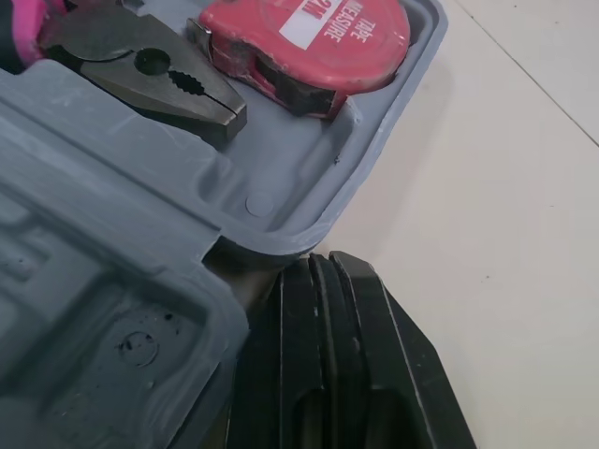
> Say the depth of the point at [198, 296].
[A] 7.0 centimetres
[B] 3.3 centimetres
[A] 7.0 centimetres
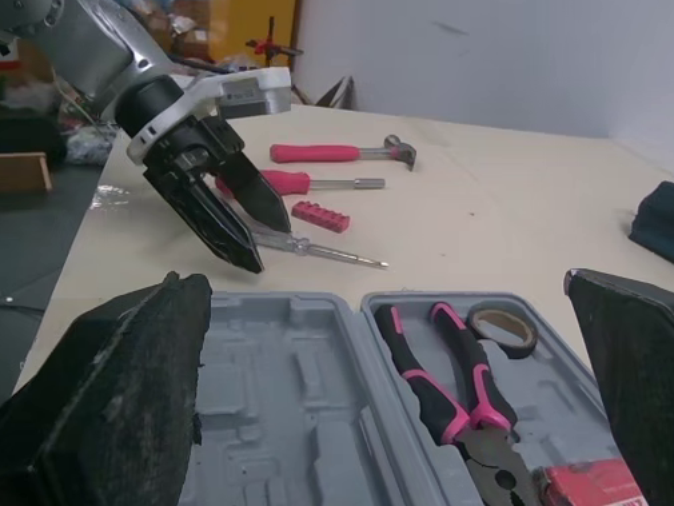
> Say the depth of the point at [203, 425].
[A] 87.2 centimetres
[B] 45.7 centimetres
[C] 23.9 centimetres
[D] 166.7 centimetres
[C] 23.9 centimetres
